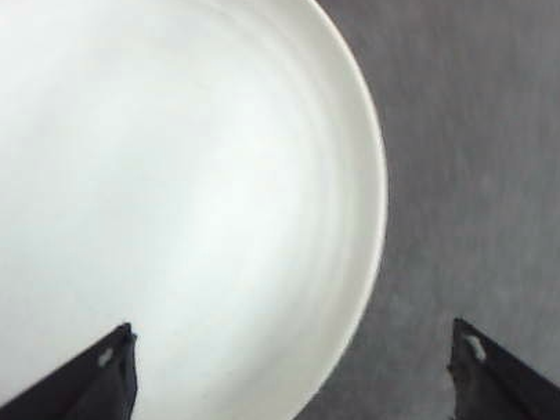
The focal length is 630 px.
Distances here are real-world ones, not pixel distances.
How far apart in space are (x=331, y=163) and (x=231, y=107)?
0.043m

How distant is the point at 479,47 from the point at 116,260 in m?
0.155

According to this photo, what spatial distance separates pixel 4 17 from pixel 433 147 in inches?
6.78

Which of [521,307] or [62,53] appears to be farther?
[62,53]

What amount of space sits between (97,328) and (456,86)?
15.8cm

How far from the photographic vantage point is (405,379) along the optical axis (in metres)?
0.224

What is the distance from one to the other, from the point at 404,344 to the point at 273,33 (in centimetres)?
12.3

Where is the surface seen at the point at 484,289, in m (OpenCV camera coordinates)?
(0.073, 0.028, 0.223)

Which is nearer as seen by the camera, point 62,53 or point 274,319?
point 274,319

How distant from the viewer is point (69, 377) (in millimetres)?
103

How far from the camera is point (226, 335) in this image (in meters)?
0.224

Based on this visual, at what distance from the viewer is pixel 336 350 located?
202 mm

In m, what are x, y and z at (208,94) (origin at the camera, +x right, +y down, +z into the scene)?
(-0.027, -0.044, 0.236)

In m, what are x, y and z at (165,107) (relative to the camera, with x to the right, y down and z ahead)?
(-0.043, -0.039, 0.238)

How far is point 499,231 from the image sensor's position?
0.225m

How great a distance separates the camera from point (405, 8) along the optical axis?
0.235 m

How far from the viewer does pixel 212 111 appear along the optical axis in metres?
0.236

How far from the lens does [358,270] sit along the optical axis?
20.7 centimetres

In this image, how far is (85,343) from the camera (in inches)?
8.99

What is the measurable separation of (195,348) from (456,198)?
10.8 centimetres

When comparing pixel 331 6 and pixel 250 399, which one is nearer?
pixel 250 399
